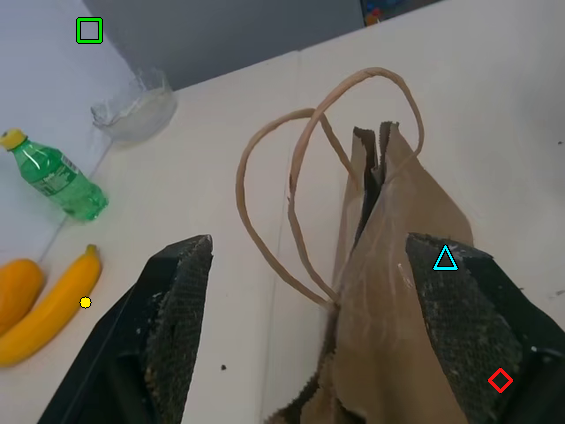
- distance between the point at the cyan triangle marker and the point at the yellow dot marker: 0.460 meters
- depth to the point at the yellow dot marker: 0.430 meters
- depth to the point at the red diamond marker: 0.063 meters
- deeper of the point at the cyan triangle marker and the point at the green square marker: the point at the green square marker
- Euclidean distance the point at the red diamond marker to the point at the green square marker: 0.849 meters
